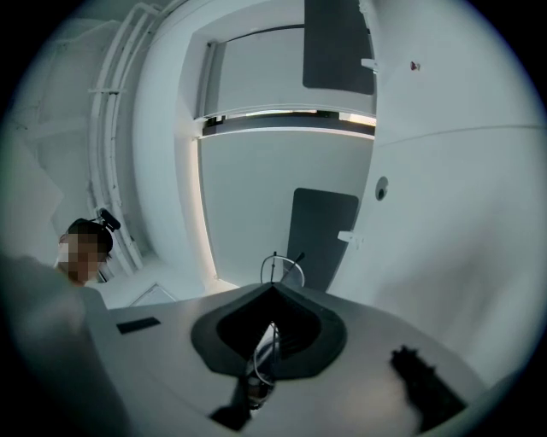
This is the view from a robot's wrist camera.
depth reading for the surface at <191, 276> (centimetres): 102.9
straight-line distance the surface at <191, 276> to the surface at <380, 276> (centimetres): 136.7
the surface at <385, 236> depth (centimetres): 24.4
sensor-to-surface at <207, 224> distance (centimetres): 92.0
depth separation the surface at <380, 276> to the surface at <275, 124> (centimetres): 37.9
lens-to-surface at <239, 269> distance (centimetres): 97.9
